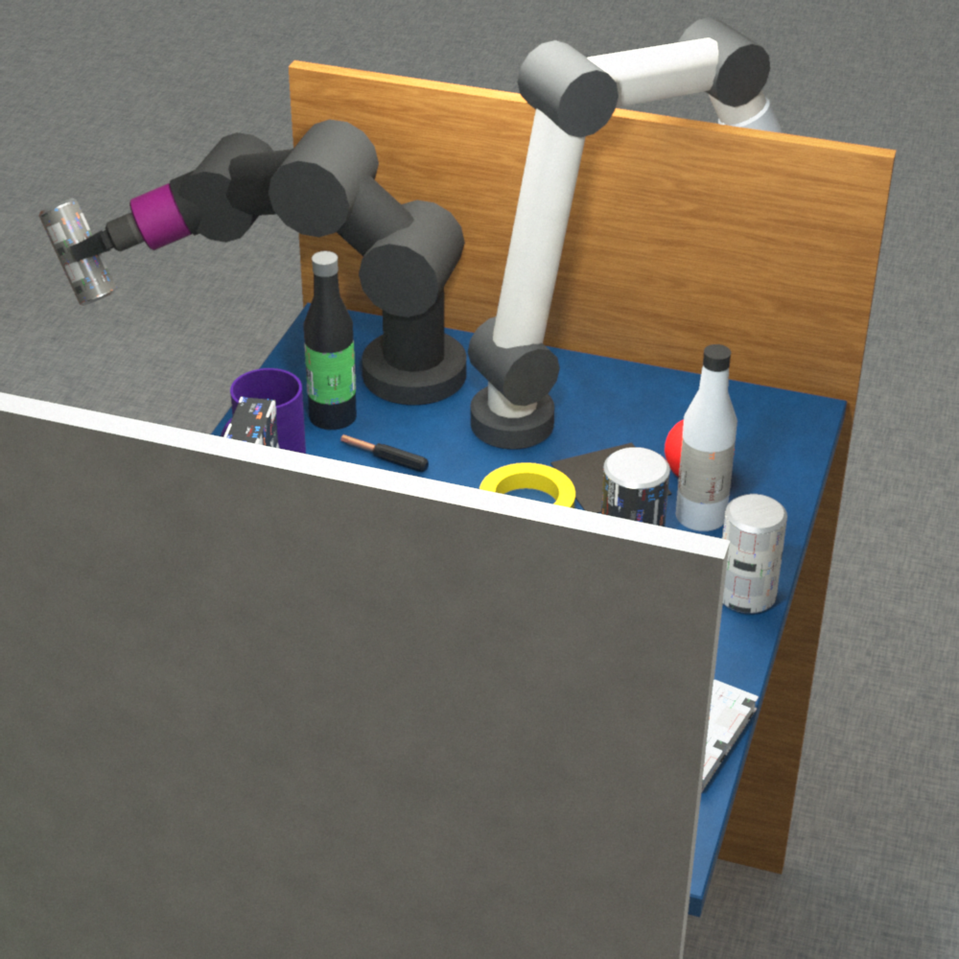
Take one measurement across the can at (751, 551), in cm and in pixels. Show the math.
True size ≈ 13.2 cm
Edge pixels: (744, 612), (758, 495)
Size in pixels = √((758 − 744)² + (612 − 495)²) = 118 px
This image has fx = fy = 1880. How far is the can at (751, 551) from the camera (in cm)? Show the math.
Depth = focal length × true size ÷ size in pixels = 1880 × 13.2 ÷ 118 = 210.3 cm
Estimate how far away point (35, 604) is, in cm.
153.3
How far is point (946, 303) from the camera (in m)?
4.305
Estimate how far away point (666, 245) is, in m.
2.364
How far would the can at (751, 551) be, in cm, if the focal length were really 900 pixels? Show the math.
Depth = focal length × true size ÷ size in pixels = 900 × 13.2 ÷ 118 = 100.7 cm
